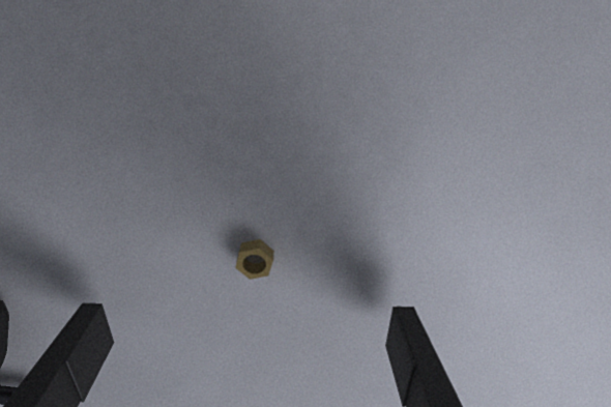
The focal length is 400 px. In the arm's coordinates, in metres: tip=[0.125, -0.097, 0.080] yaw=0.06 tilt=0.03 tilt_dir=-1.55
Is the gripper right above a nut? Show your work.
Nut: at (251, 266)
Spot straight below the gripper: (250, 304)
Gap right in the picture: about 0.001 m
Gap up in the picture: about 0.017 m
Picture right, in the arm's axes = (cos(yaw), sin(yaw)) = (cos(0.06), sin(0.06)) = (0.998, 0.060)
Picture up, in the arm's axes = (-sin(yaw), cos(yaw)) = (-0.060, 0.998)
Move = gap right * picture right + gap up * picture up = 0.001 * (0.998, 0.060) + 0.017 * (-0.060, 0.998) = (0.000, 0.017) m
Goal = tip + move = (0.125, -0.097) + (0.000, 0.017) = (0.125, -0.080) m
Distance to move = sqrt(0.000^2 + 0.017^2) = 0.017 m
Lined up (within 0.02 m)? 0.017 < 0.02, so yes
